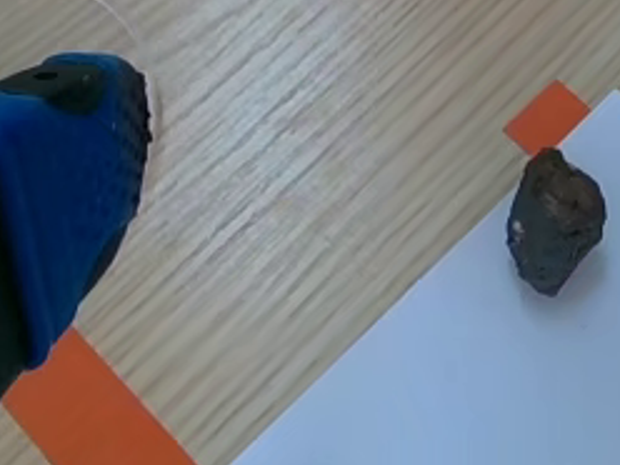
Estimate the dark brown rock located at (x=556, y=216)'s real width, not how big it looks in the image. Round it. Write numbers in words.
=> Two centimetres.
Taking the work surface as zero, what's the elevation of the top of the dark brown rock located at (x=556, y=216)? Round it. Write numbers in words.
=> Two centimetres.
